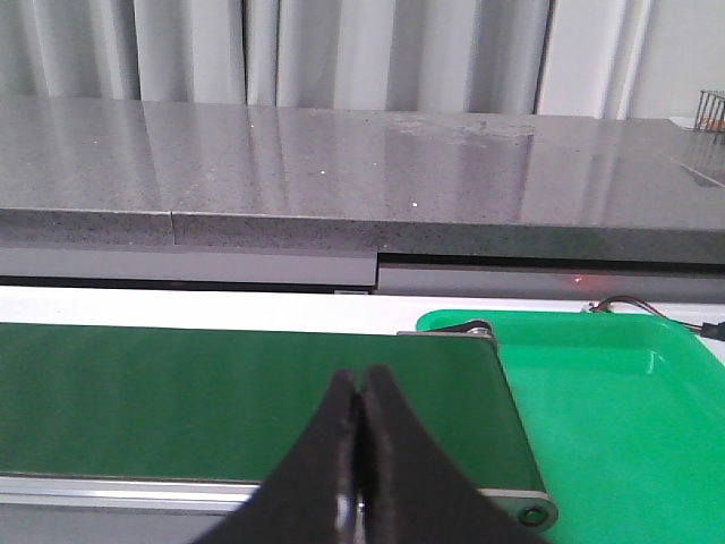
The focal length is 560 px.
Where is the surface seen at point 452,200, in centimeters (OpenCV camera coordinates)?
(11.1, -7.0, 66.3)

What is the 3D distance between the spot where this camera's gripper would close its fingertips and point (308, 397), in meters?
0.27

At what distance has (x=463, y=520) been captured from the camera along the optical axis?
0.06m

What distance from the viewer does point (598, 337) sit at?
0.54 meters

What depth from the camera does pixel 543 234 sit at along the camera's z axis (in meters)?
0.60

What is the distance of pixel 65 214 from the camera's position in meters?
0.59

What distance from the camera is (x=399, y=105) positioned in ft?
3.82

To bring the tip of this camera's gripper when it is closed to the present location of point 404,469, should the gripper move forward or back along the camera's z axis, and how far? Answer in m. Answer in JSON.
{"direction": "back", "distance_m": 0.041}

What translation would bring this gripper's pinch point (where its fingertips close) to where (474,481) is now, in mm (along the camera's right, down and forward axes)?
(61, 92, 196)

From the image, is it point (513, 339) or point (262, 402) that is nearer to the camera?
point (262, 402)

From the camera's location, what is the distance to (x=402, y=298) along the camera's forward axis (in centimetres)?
63.6

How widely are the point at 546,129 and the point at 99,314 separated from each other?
2.695ft

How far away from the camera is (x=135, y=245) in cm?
60.8

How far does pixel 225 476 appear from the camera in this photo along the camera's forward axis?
1.022 ft

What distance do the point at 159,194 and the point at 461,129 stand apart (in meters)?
0.58

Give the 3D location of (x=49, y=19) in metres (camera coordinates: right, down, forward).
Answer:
(-0.605, -0.467, 1.100)

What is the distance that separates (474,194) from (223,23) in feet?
2.21

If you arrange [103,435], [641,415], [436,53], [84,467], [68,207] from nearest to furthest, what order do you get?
1. [84,467]
2. [103,435]
3. [641,415]
4. [68,207]
5. [436,53]

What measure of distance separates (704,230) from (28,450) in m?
0.64

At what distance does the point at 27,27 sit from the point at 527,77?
101.0 cm

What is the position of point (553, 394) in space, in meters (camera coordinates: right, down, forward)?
(0.168, 0.117, 0.485)

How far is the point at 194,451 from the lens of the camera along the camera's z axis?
0.33 metres

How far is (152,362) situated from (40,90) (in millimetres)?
1032

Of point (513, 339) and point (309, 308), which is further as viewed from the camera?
point (309, 308)

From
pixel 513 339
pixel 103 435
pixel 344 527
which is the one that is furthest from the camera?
pixel 513 339

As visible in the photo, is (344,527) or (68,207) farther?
(68,207)

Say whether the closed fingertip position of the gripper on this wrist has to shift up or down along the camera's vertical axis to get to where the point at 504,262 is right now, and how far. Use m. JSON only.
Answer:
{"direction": "up", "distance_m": 0.028}
